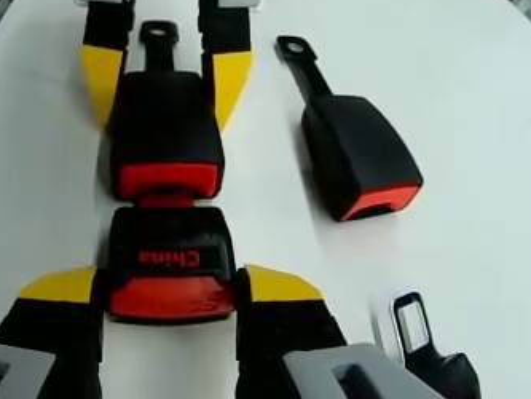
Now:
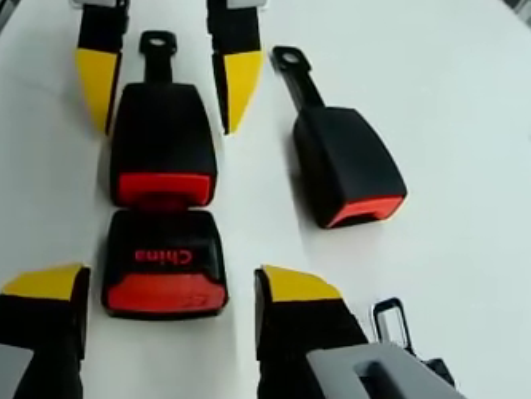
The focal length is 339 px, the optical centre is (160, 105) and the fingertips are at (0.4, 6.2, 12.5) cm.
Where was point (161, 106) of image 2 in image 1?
[163, 93]
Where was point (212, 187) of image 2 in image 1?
[220, 178]
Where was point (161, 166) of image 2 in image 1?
[165, 157]
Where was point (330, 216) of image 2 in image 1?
[345, 208]
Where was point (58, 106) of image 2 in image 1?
[61, 95]
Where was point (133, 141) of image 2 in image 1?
[134, 132]
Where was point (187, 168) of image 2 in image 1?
[192, 158]
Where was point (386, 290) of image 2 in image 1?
[405, 284]
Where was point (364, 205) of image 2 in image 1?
[379, 195]
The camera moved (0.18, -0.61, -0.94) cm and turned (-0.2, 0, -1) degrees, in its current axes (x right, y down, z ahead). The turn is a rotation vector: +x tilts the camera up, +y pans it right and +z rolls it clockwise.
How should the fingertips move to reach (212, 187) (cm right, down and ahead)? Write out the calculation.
Same point in image 1: (220, 178)
Lens distortion: small
With the camera's turn undone = (220, 178) rotated by (0.2, 0, 1) degrees = (219, 178)
Disparity in y = 178 − 187 = -9 px, too small to triangulate
Estimated depth ≈ 15.8 cm
Right of the camera ≈ 2.5 cm
Down from the camera ≈ 4.0 cm
From the fingertips = (right, down, depth) − fingertips = (2.5, 4.0, 15.8) − (0.4, 6.2, 12.5) = (2.1, -2.2, 3.3) cm
Is that point where the fingertips would close? no
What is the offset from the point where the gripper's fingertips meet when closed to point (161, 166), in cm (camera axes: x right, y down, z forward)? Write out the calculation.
Same point in image 1: (165, 157)
Lens distortion: small
With the camera's turn undone = (165, 157) rotated by (0.2, 0, 1) degrees = (164, 156)
Disparity in y = 156 − 166 = -10 px
Pixels from centre = 156 − 105 = 51 px
Depth = (focal length × move down − pixels from centre × move ahead) / disparity = (339 × (-0.61) − 51 × (-0.94)) / (-10) = (-206.79 − (-47.94)) / (-10) = -158.85 / (-10) = 15.9 cm
Right of the camera = (x − centre x) × depth / focal length = (161 − 160) × 15.9 / 339 = 0.0 cm
Down from the camera = (y − centre y) × depth / focal length = (166 − 105) × 15.9 / 339 = 2.9 cm
From the fingertips = (right, down, depth) − fingertips = (0.0, 2.9, 15.9) − (0.4, 6.2, 12.5) = (-0.4, -3.3, 3.4) cm
Is that point where the fingertips would close? no
